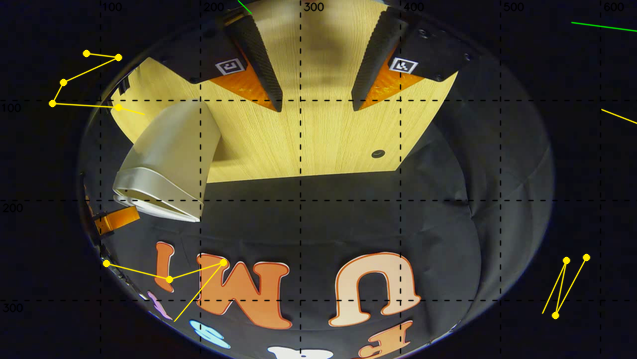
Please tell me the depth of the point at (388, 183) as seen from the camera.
59.8 centimeters
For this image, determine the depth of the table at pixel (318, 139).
46.4 centimeters
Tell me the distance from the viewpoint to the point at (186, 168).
23.4 centimeters
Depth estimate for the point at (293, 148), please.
49.4 centimeters
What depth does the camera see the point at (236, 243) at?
46.3 centimeters
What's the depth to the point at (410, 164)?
62.3 centimeters
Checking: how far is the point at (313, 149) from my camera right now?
50.4 centimeters
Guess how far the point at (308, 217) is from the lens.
53.5 centimeters
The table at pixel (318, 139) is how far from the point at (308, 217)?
29.7 centimeters
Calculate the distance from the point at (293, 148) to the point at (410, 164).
50.6 centimeters
